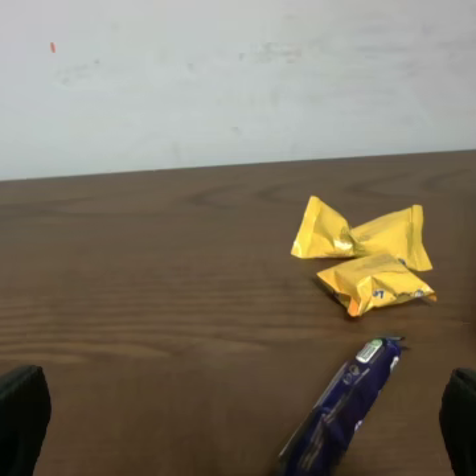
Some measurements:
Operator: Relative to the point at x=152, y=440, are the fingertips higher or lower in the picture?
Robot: higher
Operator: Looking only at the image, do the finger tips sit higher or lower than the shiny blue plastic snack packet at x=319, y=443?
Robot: higher
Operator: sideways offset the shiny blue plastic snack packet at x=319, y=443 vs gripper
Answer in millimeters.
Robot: right: 41 millimeters
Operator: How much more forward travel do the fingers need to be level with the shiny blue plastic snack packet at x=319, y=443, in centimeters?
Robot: 7.8 centimeters
